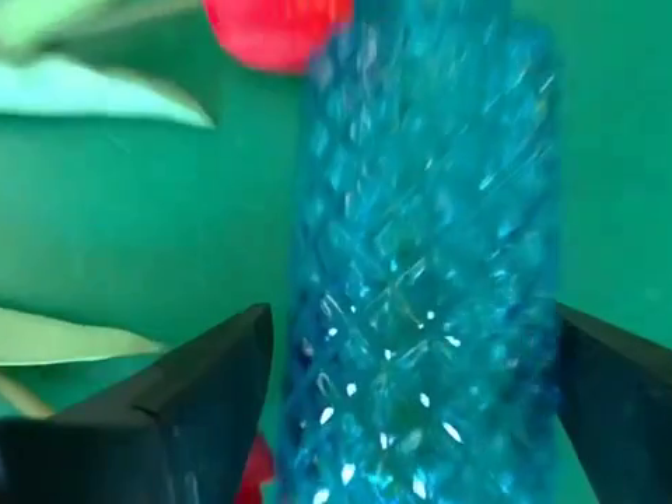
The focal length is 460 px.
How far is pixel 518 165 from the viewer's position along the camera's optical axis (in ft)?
0.326

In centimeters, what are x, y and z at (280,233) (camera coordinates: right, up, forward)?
(-1.5, 0.5, 12.4)

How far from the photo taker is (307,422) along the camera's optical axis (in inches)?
3.75

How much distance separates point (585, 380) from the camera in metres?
0.083

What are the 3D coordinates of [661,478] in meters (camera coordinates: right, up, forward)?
(0.049, -0.034, 0.065)

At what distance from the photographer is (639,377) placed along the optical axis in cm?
6.9

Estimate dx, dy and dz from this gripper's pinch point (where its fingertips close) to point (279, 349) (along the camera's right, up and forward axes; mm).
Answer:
(-29, -8, 12)

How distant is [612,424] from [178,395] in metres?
0.071

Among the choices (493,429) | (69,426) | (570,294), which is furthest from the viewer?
(570,294)

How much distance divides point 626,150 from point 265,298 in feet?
0.356

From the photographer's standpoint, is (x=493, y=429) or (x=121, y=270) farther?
(x=121, y=270)

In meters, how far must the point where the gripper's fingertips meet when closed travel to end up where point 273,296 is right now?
0.034

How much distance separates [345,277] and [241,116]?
0.060 m

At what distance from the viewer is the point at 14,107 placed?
0.399 ft

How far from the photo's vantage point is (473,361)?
91 mm

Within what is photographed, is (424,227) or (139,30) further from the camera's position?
(139,30)

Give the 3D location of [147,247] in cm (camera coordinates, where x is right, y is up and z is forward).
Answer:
(-5.1, 0.1, 12.5)

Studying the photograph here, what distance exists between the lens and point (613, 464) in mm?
76

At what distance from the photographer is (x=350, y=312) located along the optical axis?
95mm

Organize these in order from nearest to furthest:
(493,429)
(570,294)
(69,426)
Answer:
(69,426) → (493,429) → (570,294)

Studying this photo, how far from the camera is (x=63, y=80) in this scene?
116 mm

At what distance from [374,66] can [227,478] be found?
0.089 metres

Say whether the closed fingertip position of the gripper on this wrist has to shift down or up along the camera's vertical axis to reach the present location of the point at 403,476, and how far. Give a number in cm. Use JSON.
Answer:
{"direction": "down", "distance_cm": 2.7}

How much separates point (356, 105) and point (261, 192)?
38 millimetres

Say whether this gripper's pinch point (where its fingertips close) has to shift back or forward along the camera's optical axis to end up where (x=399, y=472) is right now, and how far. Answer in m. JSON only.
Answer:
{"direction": "back", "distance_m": 0.019}

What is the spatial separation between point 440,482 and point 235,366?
0.046m
